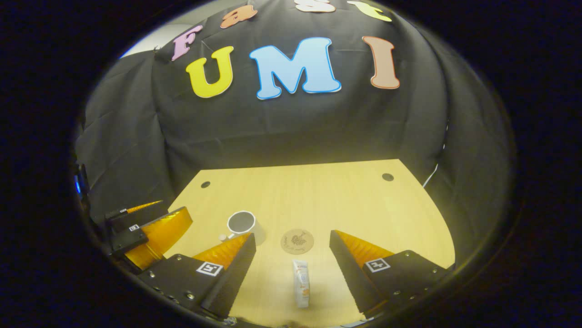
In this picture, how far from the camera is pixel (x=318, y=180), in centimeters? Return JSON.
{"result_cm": 56.0}
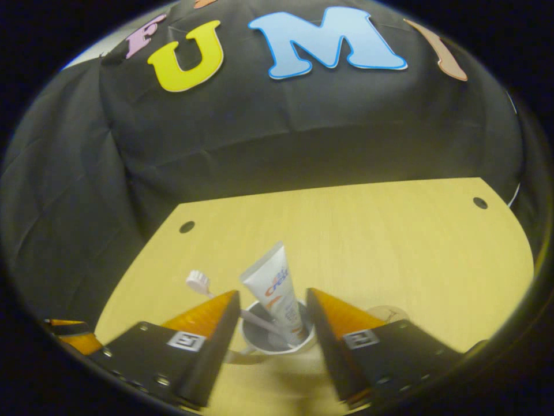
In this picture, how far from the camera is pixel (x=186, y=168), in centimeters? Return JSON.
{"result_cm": 60.4}
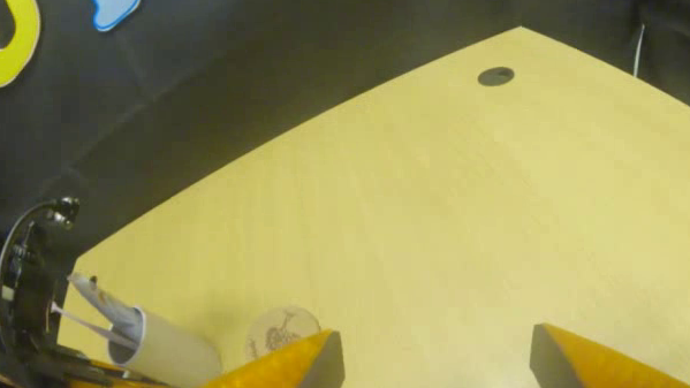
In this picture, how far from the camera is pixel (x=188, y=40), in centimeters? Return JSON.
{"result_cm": 50.5}
